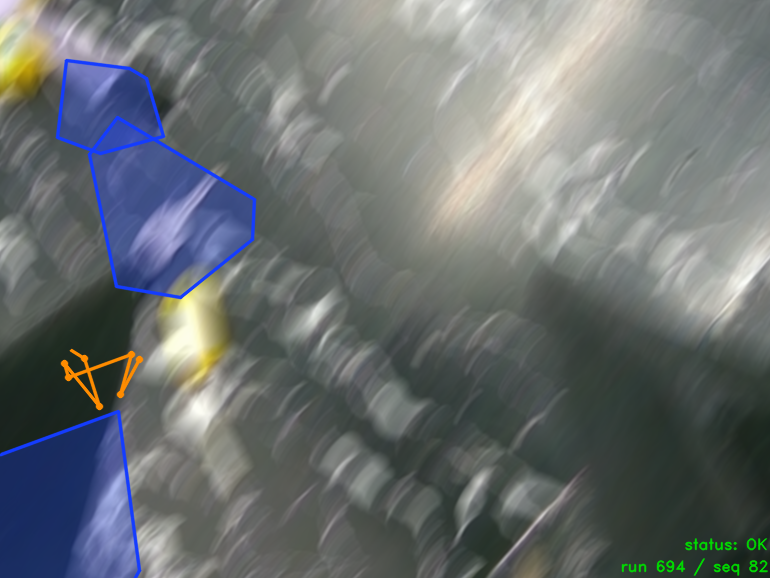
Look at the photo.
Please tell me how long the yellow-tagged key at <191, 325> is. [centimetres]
5.1 centimetres

